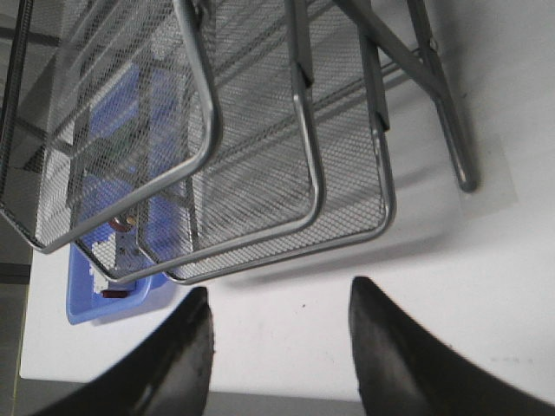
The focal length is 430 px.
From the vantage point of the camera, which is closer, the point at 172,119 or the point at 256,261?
the point at 172,119

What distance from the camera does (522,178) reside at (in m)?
0.232

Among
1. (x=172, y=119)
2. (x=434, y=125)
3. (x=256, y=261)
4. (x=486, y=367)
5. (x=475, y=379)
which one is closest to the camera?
(x=475, y=379)

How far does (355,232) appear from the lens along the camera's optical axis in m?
0.249

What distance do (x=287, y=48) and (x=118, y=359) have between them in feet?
1.524

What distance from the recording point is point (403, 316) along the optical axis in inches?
3.56

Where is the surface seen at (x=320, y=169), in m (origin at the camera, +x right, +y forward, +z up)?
(0.020, 0.184, 0.012)

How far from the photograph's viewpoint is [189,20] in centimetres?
14.4

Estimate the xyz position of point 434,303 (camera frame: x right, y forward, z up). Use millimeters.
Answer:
(94, 254, -63)

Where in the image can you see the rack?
[260, 130]

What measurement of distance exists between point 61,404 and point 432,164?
0.250 m

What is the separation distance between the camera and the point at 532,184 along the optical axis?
0.745ft

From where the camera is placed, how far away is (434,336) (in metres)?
0.084

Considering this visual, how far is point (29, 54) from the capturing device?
0.359 meters

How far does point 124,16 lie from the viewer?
27.1cm

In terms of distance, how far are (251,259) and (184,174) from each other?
0.150 m

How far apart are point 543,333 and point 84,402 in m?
0.221

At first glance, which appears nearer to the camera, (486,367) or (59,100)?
(486,367)
